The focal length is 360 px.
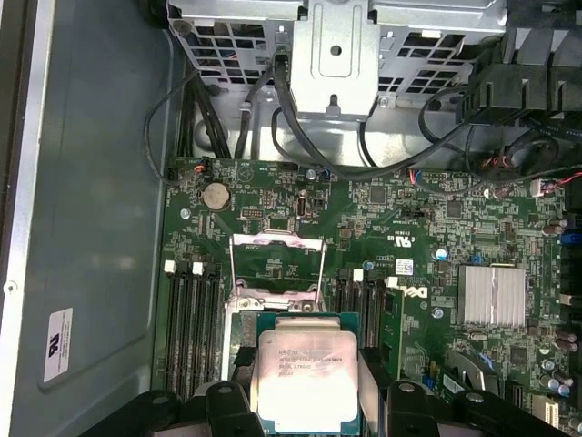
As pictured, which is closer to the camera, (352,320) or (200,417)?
(200,417)

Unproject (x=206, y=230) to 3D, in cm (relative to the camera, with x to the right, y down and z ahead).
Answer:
(-6.2, 0.6, 27.6)

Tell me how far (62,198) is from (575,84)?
10.69 inches

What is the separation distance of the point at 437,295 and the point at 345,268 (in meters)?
0.07

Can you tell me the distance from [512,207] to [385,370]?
0.679 ft

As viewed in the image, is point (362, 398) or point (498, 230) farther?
point (498, 230)

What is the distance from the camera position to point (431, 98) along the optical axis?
26.8 cm

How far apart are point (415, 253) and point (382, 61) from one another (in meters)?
0.14

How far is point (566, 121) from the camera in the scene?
20.6 centimetres

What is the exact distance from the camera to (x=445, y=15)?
0.661ft

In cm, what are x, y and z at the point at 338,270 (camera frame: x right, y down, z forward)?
(3.7, 3.6, 27.1)

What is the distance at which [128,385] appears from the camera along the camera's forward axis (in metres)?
0.24

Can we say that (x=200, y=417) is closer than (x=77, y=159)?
Yes

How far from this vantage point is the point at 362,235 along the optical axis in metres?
0.27

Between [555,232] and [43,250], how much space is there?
0.32 m

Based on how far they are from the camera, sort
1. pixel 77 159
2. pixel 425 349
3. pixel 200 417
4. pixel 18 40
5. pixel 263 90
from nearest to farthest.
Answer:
pixel 200 417, pixel 18 40, pixel 77 159, pixel 425 349, pixel 263 90

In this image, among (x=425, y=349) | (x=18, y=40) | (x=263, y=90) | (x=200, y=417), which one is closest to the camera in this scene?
(x=200, y=417)

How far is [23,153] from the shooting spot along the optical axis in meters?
0.13

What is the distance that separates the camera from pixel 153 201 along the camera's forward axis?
261 millimetres

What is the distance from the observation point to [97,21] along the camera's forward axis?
0.17 meters

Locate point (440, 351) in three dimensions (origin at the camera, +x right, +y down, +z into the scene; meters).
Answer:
(0.113, 0.096, 0.266)

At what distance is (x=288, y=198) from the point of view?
276mm

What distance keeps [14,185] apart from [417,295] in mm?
250
